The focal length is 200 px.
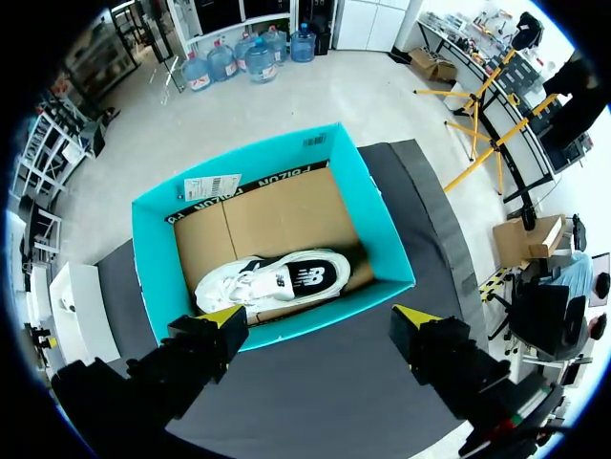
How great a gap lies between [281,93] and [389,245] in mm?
1801

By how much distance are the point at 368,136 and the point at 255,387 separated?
1.637 meters

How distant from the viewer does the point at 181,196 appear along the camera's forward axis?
310 millimetres

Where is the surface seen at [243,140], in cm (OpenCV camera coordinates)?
(-57.7, -72.3, 132.6)

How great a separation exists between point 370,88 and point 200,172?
1.990 metres

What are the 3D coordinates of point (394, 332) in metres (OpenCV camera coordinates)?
(0.042, 0.055, 0.099)

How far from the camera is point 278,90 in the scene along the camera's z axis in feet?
4.808

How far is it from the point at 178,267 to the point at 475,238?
73.53 inches

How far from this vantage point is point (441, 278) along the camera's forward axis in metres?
0.418

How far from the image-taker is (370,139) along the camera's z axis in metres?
1.406

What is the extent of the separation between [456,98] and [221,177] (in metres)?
2.514

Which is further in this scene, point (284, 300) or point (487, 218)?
point (487, 218)

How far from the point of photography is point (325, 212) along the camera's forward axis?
42.1cm

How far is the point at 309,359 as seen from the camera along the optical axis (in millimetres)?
359

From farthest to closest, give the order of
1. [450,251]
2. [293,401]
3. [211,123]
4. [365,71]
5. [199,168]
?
1. [365,71]
2. [211,123]
3. [450,251]
4. [293,401]
5. [199,168]

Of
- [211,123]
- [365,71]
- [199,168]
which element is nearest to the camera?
[199,168]

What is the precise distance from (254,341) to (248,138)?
147.9cm

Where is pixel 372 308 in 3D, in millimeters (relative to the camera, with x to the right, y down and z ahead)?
(111, 153, 392)

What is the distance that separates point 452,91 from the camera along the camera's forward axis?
1.444m

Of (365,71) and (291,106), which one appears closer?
(291,106)

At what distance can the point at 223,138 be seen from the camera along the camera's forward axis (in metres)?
1.319

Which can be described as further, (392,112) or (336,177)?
(392,112)

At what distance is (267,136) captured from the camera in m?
1.345
